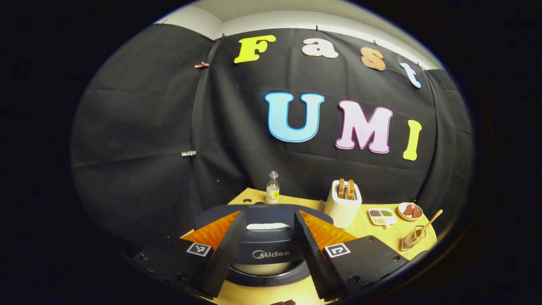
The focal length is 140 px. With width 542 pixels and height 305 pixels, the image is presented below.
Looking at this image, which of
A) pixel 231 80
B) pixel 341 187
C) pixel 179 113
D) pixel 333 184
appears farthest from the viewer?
pixel 231 80

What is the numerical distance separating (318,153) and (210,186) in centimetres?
77.1

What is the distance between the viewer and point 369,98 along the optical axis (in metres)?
0.565

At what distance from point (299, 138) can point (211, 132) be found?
0.581 m

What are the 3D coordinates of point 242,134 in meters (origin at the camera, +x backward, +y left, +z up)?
(-0.804, 0.173, 0.133)

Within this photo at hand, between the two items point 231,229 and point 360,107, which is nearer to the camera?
point 231,229

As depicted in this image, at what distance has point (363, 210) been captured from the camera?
1.783 feet

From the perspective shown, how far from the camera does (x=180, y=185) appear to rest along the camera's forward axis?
2.382 feet

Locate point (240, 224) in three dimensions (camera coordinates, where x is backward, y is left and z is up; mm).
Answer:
(-125, 33, -86)

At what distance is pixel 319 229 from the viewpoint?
10.0 centimetres

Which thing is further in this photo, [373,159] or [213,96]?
[213,96]

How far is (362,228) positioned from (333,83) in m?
0.852

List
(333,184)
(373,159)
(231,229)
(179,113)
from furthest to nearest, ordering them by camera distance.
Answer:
(179,113) → (373,159) → (333,184) → (231,229)

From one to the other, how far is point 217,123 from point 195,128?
0.163m

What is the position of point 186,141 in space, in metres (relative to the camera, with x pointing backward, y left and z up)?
(-0.779, 0.565, 0.095)

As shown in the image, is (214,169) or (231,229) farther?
(214,169)

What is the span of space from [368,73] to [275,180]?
0.935 m

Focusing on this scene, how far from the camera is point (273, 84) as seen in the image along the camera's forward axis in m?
0.711

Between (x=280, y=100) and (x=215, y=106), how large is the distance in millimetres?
452

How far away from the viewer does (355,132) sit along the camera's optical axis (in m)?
0.640

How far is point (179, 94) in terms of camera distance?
64.8 cm

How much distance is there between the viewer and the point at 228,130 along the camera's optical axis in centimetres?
82.2

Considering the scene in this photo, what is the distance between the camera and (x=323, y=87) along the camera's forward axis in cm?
64.0
